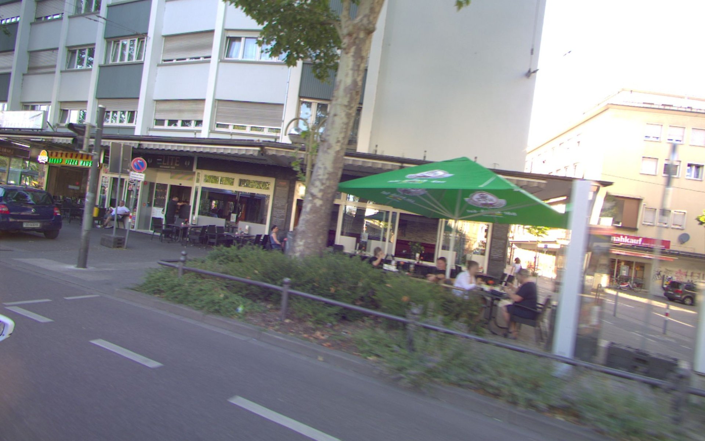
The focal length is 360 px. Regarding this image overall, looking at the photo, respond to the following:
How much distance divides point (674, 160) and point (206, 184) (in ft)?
46.8

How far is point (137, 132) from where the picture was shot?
1588cm

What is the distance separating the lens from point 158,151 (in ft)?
48.1

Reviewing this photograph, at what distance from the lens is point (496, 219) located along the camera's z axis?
9095 mm

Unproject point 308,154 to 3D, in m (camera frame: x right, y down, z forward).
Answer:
(-1.12, -1.80, 8.93)

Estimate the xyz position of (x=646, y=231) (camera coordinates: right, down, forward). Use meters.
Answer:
(26.09, 0.08, 32.39)

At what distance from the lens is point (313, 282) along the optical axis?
573cm

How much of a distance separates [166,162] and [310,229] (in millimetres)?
11490

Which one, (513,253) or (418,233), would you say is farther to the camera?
(513,253)

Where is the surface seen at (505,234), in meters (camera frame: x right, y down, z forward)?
(5.61, 0.15, 13.44)

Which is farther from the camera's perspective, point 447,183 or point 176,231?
point 176,231

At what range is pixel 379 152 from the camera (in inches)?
515

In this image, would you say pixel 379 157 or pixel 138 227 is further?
pixel 138 227

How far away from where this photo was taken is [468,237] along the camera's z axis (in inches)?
705

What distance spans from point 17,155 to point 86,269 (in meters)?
16.1

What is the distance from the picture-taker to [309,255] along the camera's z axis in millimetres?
6953

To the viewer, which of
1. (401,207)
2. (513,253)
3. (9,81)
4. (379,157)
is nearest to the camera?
(401,207)

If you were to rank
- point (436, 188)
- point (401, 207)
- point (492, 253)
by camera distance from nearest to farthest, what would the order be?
point (436, 188) → point (401, 207) → point (492, 253)

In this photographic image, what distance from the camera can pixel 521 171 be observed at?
12.7 meters

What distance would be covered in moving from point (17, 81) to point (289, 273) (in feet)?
79.7

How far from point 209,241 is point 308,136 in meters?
7.79

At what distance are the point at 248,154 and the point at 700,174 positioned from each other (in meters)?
40.1

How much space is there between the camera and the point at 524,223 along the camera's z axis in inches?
341
